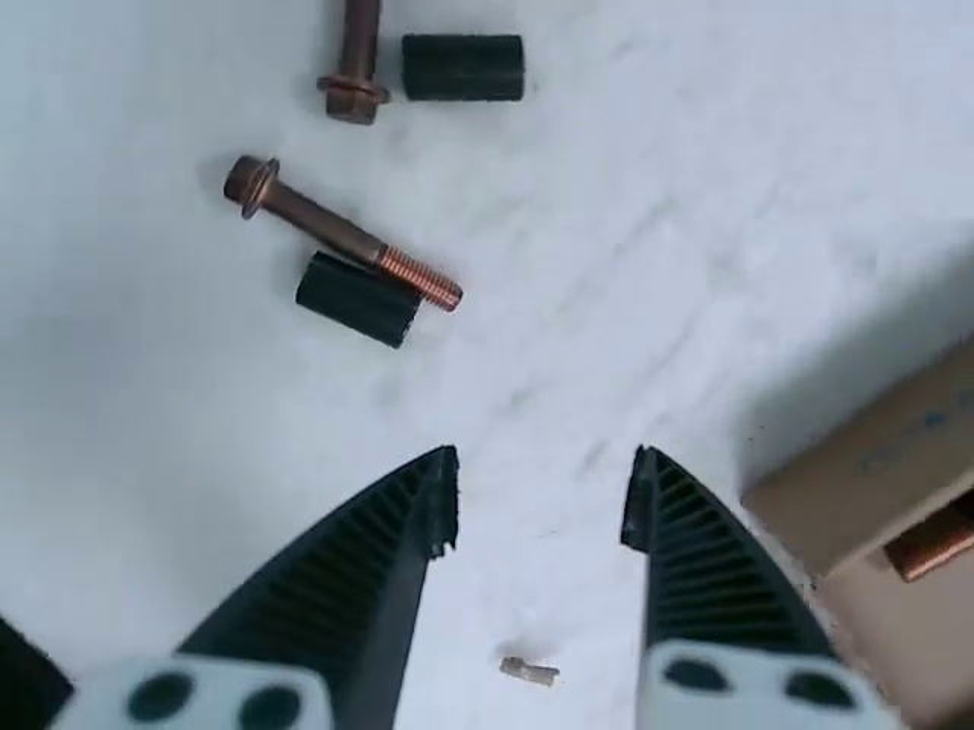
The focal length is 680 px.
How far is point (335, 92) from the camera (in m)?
0.19
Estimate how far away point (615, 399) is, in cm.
22.4
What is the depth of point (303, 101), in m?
0.20
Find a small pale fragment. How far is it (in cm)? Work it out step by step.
Position in the image: (528, 666)
Edge pixels: (499, 662), (556, 679)
Span in the image = sqrt((556 - 499)**2 + (679 - 662)**2) = 59 px
Actual span ~ 2.0 cm
Distance = focal length * actual span / span in the image = 680 * 2.0 / 59 = 23.1 cm
